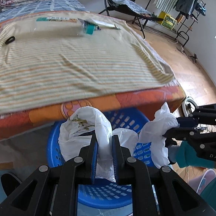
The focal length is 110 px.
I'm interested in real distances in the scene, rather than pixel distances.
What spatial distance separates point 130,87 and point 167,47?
5.876ft

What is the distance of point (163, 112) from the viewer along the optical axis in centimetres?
15.4

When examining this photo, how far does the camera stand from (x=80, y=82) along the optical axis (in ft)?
0.654

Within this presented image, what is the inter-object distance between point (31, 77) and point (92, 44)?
182mm

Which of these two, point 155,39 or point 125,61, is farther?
point 155,39

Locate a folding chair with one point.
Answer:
(127, 7)

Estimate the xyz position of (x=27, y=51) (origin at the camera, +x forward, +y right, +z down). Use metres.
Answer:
(0.193, -0.188, -0.135)

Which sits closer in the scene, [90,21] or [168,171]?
[168,171]

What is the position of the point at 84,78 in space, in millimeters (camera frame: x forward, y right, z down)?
(206, -44, -56)

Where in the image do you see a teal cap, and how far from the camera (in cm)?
(88, 28), 25.5 cm

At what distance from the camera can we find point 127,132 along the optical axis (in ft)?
0.450

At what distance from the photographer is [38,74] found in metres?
0.178

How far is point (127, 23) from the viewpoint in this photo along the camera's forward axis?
1516 millimetres

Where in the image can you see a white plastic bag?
(85, 127)

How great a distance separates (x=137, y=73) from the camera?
27.2 cm

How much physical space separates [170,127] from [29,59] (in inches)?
11.51

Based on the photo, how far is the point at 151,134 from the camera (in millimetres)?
149

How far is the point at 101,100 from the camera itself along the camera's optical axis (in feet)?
0.662

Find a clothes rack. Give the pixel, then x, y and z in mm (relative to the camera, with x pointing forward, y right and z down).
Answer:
[184,33], at (1863, 1883, -1817)

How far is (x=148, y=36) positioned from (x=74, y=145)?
1832mm

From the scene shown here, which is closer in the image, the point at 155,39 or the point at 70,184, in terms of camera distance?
the point at 70,184

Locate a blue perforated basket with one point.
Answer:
[114, 197]
